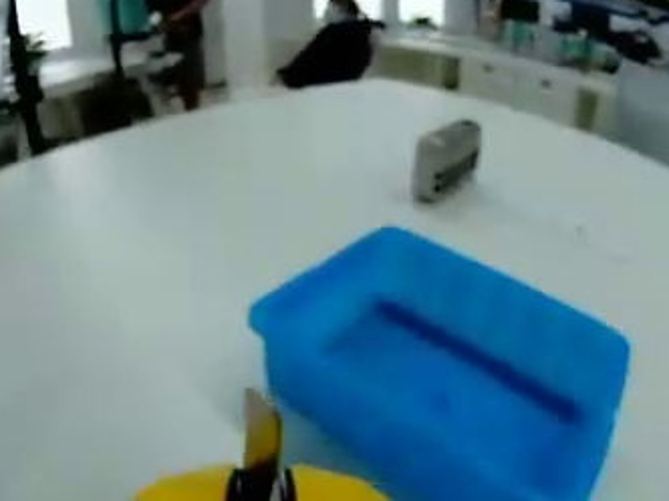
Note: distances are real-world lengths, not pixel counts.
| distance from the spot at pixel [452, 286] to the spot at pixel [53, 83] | 82 inches |
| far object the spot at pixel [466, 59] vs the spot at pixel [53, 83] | The spot at pixel [466, 59] |
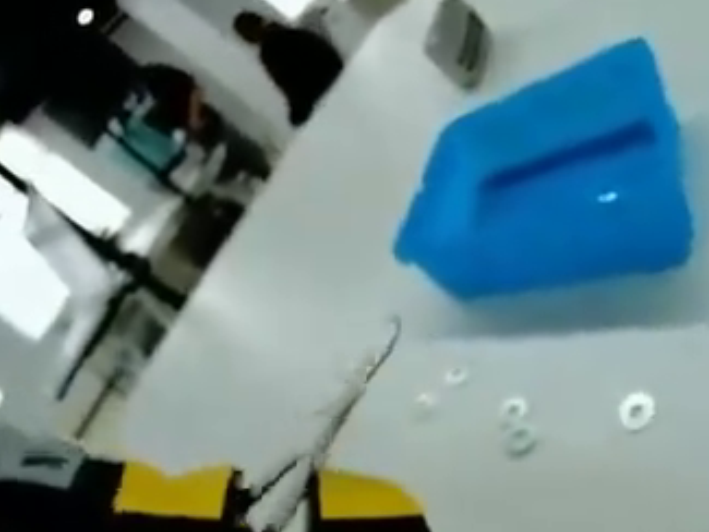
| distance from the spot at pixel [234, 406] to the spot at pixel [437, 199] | 11 inches |
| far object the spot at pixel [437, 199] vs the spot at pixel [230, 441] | The spot at pixel [230, 441] |
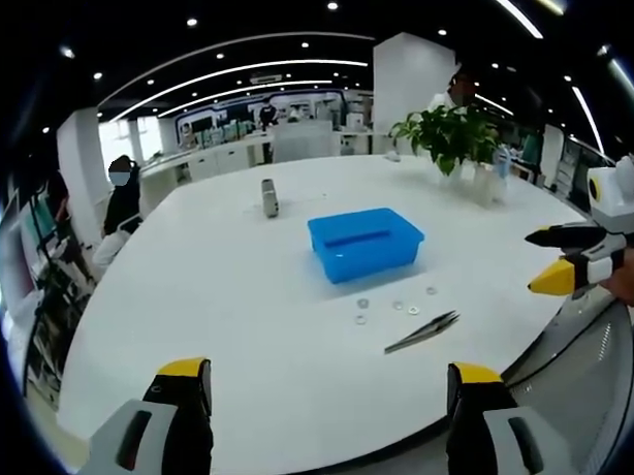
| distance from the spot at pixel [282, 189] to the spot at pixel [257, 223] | 9 inches |
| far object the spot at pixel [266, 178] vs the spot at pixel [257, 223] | The spot at pixel [266, 178] |
